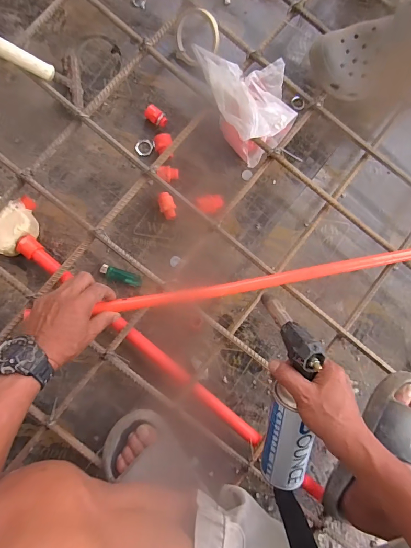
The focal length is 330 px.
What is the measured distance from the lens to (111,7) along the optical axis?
2.168ft

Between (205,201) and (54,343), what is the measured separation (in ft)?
1.198

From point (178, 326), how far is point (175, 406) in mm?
142

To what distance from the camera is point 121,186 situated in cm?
65.2

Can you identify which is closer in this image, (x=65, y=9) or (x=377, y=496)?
(x=377, y=496)

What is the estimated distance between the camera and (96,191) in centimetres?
63.2

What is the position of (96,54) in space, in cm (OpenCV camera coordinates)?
(-21.6, -43.8, 65.6)

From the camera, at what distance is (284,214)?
2.197ft

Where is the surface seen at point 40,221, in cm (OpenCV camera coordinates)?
(-31.3, -9.9, 62.6)

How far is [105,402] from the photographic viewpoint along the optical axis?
0.623 meters

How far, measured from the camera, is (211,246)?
0.628m

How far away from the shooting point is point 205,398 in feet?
1.909

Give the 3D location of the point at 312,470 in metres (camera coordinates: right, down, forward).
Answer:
(0.213, 0.390, 0.655)

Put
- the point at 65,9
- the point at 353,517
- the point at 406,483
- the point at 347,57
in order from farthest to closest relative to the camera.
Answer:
1. the point at 65,9
2. the point at 347,57
3. the point at 353,517
4. the point at 406,483

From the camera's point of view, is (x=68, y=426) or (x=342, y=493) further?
(x=68, y=426)

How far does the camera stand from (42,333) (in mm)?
417

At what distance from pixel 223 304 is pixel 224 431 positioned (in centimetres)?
22.7

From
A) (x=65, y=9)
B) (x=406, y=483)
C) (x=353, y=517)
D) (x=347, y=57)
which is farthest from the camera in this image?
(x=65, y=9)

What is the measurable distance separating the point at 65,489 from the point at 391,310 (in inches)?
26.59

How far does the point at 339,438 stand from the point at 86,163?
611 millimetres

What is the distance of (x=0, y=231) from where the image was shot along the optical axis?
1.859 feet

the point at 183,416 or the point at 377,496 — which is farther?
the point at 183,416

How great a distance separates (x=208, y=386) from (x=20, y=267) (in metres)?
0.426
